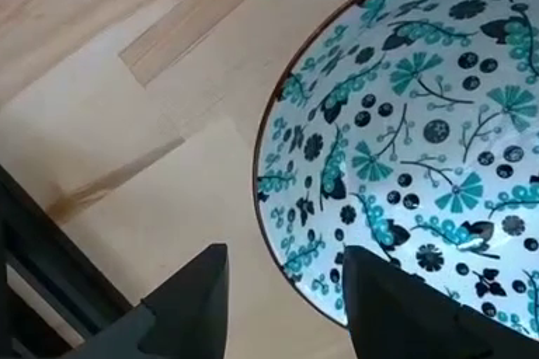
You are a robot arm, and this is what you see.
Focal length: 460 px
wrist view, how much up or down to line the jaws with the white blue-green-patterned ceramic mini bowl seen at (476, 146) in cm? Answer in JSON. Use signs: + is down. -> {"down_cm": -1.4}
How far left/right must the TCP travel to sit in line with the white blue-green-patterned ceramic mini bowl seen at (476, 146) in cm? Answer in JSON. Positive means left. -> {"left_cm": -7.3}
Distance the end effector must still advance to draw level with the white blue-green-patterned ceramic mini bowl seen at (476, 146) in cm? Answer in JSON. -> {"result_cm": 6.7}
